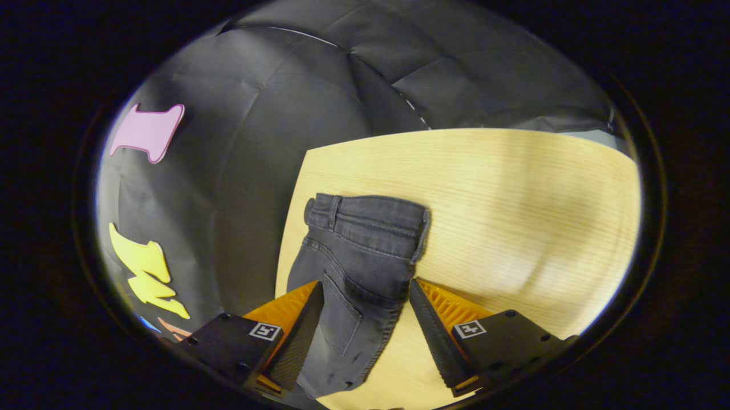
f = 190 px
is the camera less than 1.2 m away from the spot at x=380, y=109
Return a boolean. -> true
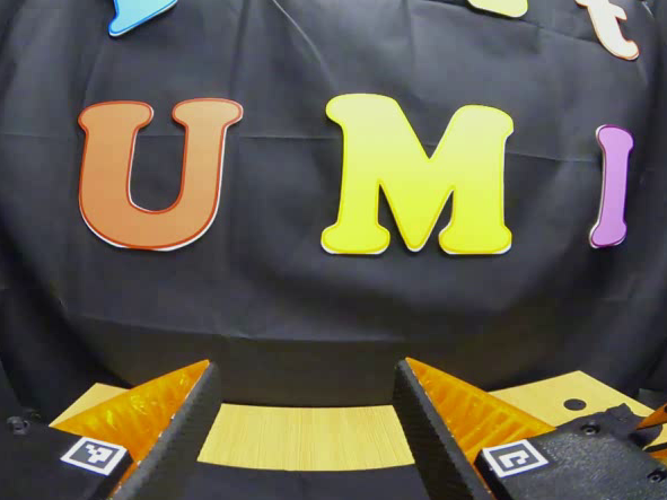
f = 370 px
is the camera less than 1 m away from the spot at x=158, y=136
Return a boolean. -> true
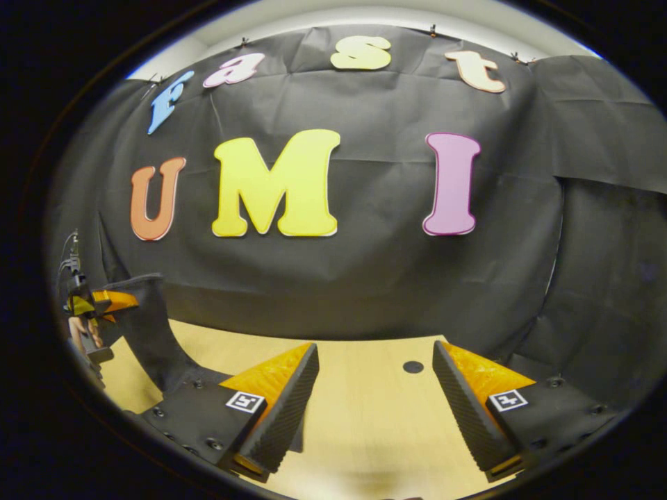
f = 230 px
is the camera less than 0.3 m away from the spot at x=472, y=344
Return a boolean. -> false
